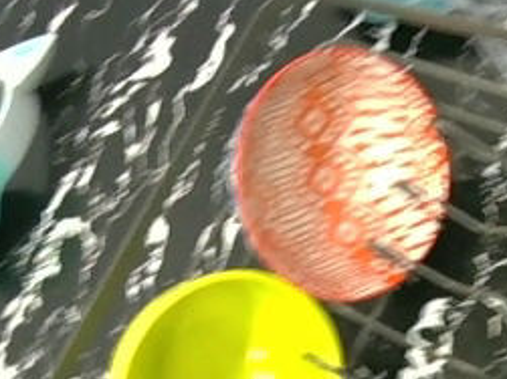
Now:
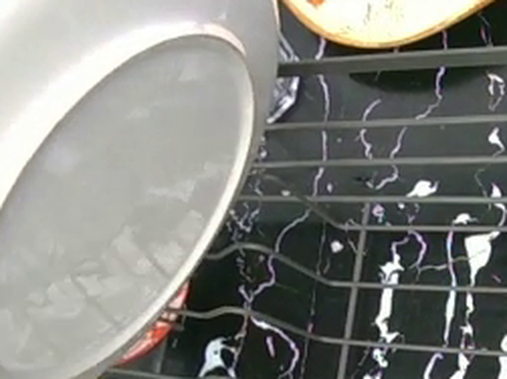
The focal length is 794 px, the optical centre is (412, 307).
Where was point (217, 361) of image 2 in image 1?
[435, 321]
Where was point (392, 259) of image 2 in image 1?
out of view
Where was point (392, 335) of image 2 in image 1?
out of view
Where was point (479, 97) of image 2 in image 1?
out of view
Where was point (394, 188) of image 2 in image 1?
out of view
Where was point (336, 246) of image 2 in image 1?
out of view
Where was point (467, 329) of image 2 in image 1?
out of view
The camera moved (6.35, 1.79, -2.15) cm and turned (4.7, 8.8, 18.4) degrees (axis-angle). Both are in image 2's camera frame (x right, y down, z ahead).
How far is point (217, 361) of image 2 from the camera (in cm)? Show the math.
Same point in image 1: (435, 321)
Lens distortion: small
Without the rotation = (435, 321) rotated by (-4.7, -8.8, -18.4) degrees = (328, 397)
Parallax in x = 328 - 217 = 111 px
Pixels from centre = 328 - 412 = -84 px
Depth = (focal length × move right - pixels from centre × move ahead) / parallax = (794 × 6.35 - (-84) × (-2.15)) / 111 = (5041.9 - 180.6) / 111 = 4861.3 / 111 = 43.8 cm
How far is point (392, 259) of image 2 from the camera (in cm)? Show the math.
Same point in image 1: out of view, so can't triangulate
Depth ≈ 42.0 cm
